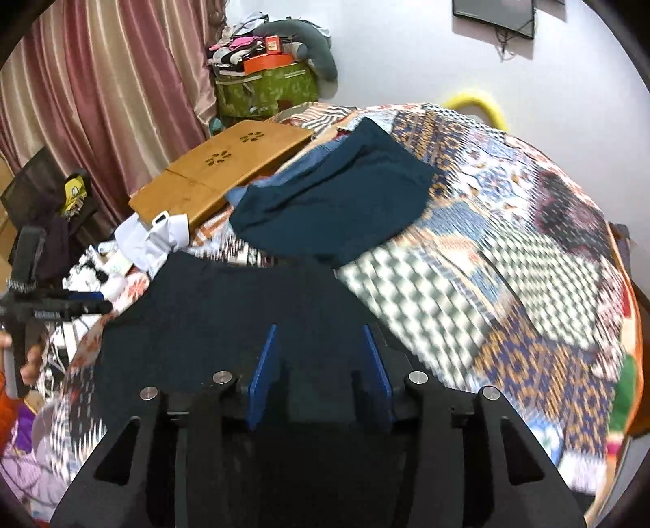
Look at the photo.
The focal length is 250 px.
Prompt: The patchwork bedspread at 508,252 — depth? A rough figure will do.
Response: 27 cm

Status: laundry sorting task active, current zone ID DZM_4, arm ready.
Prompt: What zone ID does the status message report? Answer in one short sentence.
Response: The reported zone ID is DZM_4.

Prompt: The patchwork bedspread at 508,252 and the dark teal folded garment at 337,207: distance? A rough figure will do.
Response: 26 cm

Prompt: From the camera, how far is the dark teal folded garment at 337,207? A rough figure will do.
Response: 38 cm

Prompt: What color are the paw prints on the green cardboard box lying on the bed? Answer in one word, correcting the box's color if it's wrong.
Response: Brown

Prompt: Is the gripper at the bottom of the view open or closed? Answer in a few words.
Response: It is open.

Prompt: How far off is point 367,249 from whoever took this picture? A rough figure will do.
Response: 29 cm

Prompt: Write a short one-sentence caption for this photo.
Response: A robot gripper reaches over dark clothes spread on a colorful patchwork-covered bed in a cluttered room.

